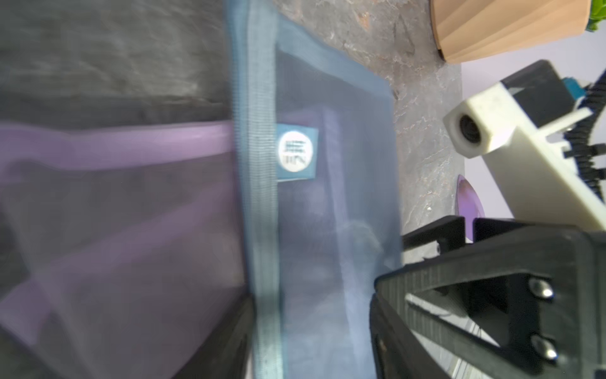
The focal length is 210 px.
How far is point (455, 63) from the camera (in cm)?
28.6
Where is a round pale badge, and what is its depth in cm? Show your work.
Position in the image: (295, 147)
Edge pixels: (295, 131), (295, 171)
Apparent span = 171 - 131 = 40 px
Physical span ≈ 2.0 cm
Distance = focal length · physical span / apparent span = 210 · 2.0 / 40 = 10.5 cm
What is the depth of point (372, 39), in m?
0.171
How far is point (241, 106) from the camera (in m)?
0.092
